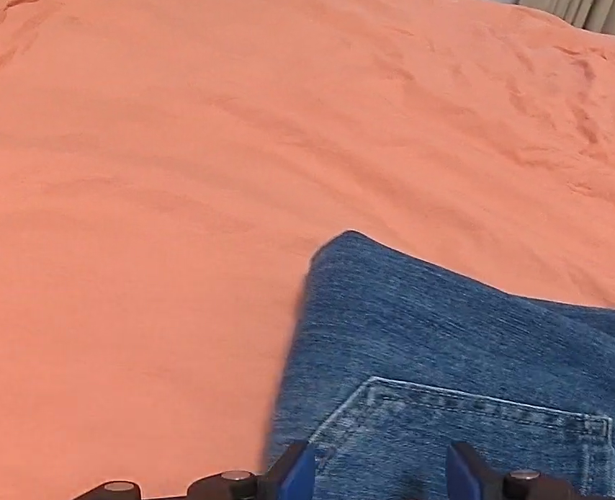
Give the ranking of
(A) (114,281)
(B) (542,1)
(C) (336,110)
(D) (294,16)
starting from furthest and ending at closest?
(B) (542,1) → (D) (294,16) → (C) (336,110) → (A) (114,281)

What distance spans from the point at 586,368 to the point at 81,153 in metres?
0.320

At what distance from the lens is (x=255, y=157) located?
354 mm

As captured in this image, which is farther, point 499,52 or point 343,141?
point 499,52

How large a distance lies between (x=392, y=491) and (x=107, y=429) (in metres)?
0.122

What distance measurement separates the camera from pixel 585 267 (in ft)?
1.059

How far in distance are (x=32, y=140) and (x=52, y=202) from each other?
0.075m

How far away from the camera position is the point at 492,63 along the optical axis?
1.776 ft

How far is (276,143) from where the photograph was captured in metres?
0.368

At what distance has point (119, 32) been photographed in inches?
18.68

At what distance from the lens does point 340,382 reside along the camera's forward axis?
0.620 ft

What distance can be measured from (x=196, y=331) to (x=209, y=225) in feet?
0.243

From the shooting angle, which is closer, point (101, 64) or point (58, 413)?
point (58, 413)

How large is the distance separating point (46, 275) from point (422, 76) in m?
0.368

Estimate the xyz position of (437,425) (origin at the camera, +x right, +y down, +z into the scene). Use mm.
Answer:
(44, 60, 177)

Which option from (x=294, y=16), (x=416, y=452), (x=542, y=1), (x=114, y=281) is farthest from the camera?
(x=542, y=1)

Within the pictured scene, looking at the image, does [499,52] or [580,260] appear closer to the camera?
[580,260]

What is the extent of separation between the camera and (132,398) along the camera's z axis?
221 millimetres

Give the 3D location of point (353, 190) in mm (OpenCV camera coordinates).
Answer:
(29, -38, 343)

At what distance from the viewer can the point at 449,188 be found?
363 millimetres

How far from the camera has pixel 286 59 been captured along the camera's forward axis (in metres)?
0.466

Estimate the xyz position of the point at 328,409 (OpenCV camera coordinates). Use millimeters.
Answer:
(7, 54, 181)

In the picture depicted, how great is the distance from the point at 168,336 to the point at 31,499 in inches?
3.88
